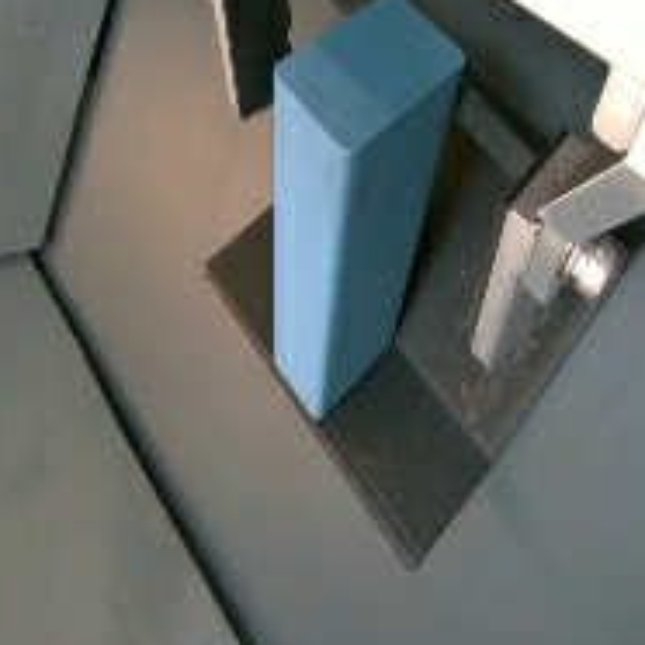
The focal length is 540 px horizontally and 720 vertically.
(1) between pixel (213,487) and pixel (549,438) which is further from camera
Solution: Pixel (213,487).
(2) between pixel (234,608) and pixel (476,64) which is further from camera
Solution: Pixel (234,608).
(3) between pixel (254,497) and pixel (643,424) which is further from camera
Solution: Pixel (254,497).
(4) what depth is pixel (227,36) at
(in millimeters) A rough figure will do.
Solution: Approximately 148 millimetres.
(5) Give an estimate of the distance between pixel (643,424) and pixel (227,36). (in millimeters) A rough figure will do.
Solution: Approximately 155 millimetres.
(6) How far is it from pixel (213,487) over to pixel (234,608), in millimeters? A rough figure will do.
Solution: Approximately 49 millimetres.
